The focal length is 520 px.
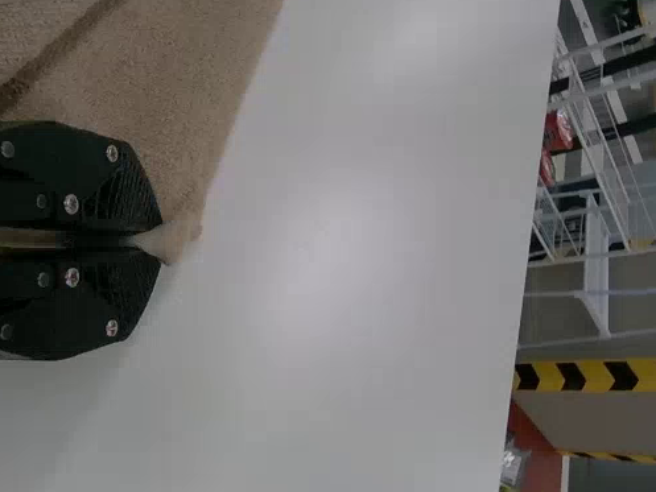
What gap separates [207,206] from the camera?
0.853 ft

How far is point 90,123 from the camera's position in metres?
0.212

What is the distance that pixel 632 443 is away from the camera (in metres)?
2.342

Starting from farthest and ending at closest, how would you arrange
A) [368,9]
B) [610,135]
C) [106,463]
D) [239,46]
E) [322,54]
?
[610,135], [368,9], [322,54], [239,46], [106,463]

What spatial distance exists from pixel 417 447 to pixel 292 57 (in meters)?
0.276

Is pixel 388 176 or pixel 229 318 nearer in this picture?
pixel 229 318

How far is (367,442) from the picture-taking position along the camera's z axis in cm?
31.8

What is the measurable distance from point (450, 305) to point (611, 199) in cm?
154.8

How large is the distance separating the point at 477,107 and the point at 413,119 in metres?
0.147

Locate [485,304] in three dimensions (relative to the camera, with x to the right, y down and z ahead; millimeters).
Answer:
(144, 54, 477)

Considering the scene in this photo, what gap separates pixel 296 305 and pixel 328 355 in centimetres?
3.7

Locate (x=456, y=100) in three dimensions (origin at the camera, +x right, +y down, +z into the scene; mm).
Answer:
(128, -146, 515)

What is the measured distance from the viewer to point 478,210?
0.507m

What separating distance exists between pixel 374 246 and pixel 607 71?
2204 mm

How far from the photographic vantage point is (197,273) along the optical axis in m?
0.249

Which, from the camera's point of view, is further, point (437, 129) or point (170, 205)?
point (437, 129)

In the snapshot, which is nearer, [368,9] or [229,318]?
[229,318]

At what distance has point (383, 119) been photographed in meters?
0.405

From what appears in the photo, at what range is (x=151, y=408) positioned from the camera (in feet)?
0.717

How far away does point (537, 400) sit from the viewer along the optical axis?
7.596 ft

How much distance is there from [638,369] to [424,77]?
1.963m

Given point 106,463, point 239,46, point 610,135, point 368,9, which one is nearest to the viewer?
point 106,463

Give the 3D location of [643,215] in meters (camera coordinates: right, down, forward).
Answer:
(1.457, -0.141, 2.361)
